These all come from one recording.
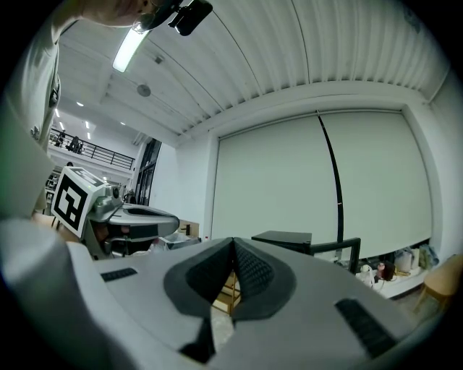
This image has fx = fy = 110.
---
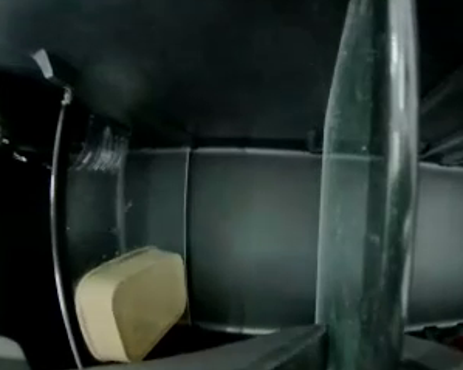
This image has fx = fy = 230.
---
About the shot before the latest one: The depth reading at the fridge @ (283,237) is 68 centimetres.
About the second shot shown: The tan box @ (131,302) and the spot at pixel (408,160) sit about 30 centimetres from each other.
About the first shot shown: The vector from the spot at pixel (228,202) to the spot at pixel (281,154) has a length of 106 centimetres.
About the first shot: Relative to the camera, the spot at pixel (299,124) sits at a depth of 138 centimetres.
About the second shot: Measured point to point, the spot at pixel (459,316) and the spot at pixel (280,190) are 40 centimetres apart.
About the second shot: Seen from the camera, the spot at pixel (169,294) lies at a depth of 34 centimetres.
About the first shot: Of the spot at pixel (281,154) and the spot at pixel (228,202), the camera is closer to the spot at pixel (281,154).
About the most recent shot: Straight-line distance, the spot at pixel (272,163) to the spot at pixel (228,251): 15 centimetres.
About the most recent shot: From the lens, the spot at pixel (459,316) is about 24 centimetres away.
